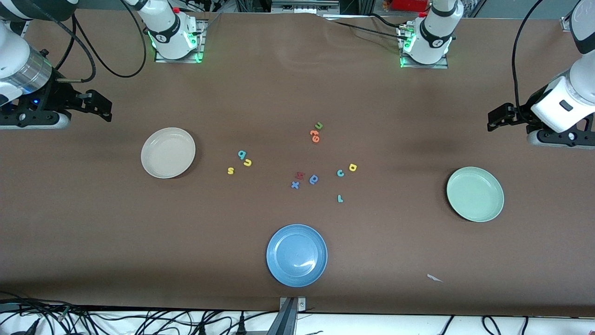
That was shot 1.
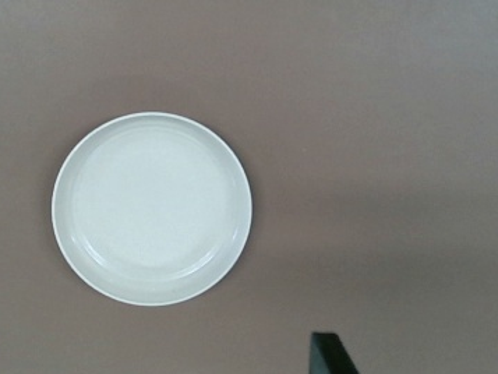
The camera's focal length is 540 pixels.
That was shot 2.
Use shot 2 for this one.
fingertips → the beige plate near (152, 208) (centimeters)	39.5
